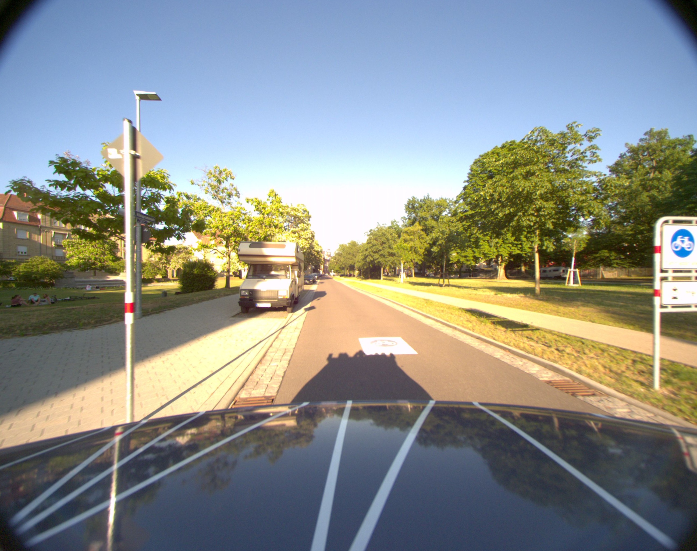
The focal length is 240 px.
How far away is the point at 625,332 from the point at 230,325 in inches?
444

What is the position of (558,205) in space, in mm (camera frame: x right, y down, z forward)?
(8602, -2980, 10102)

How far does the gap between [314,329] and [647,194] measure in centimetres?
5820

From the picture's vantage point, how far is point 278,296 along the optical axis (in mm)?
8867

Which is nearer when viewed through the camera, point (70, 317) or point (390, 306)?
point (70, 317)

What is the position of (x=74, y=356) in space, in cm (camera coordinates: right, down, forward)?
(-531, 151, 472)

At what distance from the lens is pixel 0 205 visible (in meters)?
59.0

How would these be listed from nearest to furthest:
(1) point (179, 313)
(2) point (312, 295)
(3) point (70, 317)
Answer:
(3) point (70, 317) < (1) point (179, 313) < (2) point (312, 295)

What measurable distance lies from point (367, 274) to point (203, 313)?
142 ft

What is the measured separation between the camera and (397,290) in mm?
25222

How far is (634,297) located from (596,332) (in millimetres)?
13447

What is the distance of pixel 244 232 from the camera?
20.3m

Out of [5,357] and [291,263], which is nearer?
[5,357]

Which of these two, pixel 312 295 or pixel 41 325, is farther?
pixel 312 295

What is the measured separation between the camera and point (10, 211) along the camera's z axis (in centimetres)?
5914

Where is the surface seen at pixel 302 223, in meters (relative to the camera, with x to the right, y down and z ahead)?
(-8.79, -10.28, 45.70)

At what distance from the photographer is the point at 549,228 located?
32.1 feet

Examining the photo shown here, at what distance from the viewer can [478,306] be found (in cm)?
1241

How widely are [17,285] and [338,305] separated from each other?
56.3 metres

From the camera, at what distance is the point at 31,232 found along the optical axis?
2455 inches

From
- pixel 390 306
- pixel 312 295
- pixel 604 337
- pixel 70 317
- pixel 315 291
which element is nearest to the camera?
pixel 604 337

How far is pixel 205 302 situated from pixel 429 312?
11068 mm

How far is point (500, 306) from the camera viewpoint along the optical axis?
11555 mm
